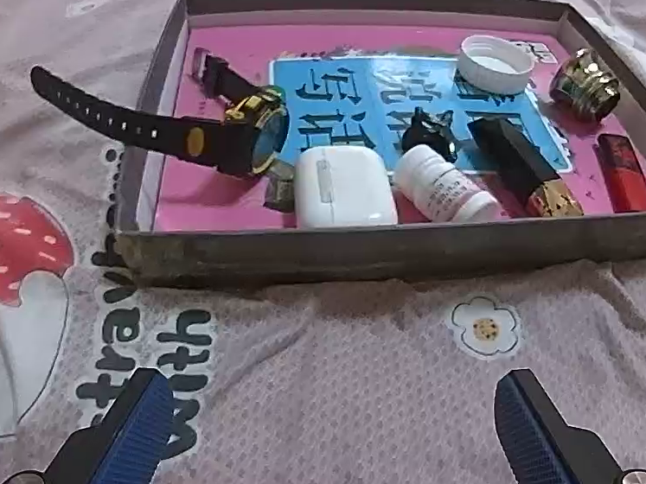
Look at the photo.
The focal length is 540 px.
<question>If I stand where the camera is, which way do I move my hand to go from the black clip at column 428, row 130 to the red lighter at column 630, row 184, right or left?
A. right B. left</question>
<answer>A</answer>
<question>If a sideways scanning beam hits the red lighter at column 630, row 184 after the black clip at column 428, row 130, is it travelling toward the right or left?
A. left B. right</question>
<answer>B</answer>
